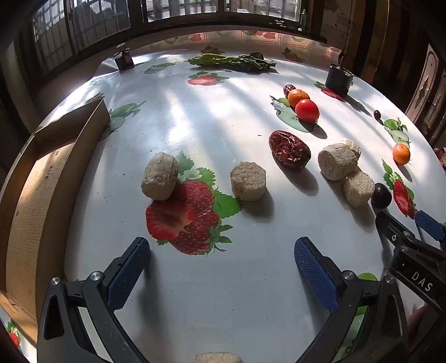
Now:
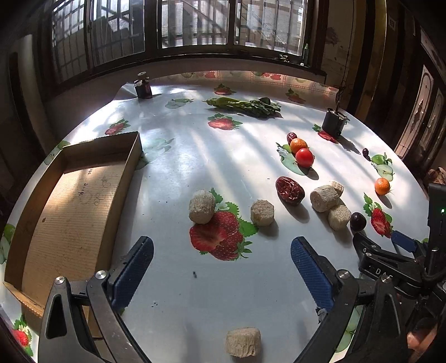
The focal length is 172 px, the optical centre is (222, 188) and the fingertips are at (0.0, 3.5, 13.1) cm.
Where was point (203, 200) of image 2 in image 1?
[159, 165]
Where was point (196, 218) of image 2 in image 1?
[151, 193]
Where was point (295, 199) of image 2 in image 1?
[297, 161]
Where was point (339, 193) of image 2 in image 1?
[357, 156]
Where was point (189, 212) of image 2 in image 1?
[141, 184]
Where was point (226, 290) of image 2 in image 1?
[192, 300]
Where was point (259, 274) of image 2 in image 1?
[241, 276]
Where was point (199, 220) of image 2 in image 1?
[156, 195]
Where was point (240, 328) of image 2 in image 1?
[214, 353]
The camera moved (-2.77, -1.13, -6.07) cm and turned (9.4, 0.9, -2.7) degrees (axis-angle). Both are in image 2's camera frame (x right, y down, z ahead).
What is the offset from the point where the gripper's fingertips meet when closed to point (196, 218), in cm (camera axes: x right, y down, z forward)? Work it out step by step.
Same point in image 1: (151, 193)
Lens distortion: small
With the camera's turn undone = (151, 193) rotated by (-9.4, -0.9, 2.7) degrees = (146, 218)
Shift in x = 146 - 196 = -50 px
Pixels from centre = 146 - 222 = -76 px
Depth = (focal length * move right - pixels from centre * move ahead) / shift = (172 * (-2.77) - (-76) * (-6.07)) / (-50) = (-476.44 - 461.32) / (-50) = -937.76 / (-50) = 18.8 cm
Right of the camera = (x - centre x) * depth / focal length = (196 - 222) * 18.8 / 172 = -2.8 cm
Down from the camera = (y - centre y) * depth / focal length = (218 - 188) * 18.8 / 172 = 3.3 cm
From the fingertips = (right, down, depth) - fingertips = (-2.8, 3.3, 18.8) - (0.0, 3.5, 13.1) = (-2.8, -0.2, 5.7) cm
If I closed now, would that point be between the fingertips? no
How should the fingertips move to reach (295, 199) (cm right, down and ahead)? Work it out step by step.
Same point in image 1: (297, 161)
Lens distortion: small
With the camera's turn undone = (297, 161) rotated by (-9.4, -0.9, 2.7) degrees = (294, 193)
Shift in y = 193 - 199 = -6 px, too small to triangulate
Depth by eye: about 19.3 cm
Right of the camera: about 8.7 cm
Down from the camera: about 1.3 cm
From the fingertips = (right, down, depth) - fingertips = (8.7, 1.3, 19.3) - (0.0, 3.5, 13.1) = (8.7, -2.2, 6.2) cm
If I closed now, would that point be between the fingertips? no
